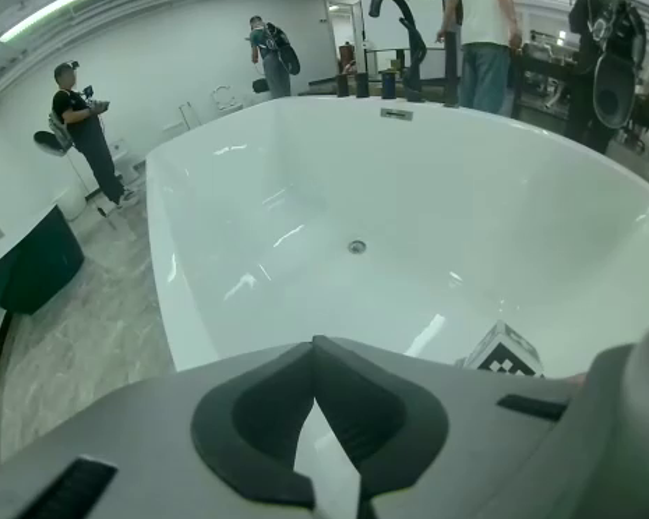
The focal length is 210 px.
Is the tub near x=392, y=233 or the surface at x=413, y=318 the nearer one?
the surface at x=413, y=318
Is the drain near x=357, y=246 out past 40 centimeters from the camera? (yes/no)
yes
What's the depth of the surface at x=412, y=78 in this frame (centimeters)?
45.4 centimeters
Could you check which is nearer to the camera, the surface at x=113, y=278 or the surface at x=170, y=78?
the surface at x=113, y=278
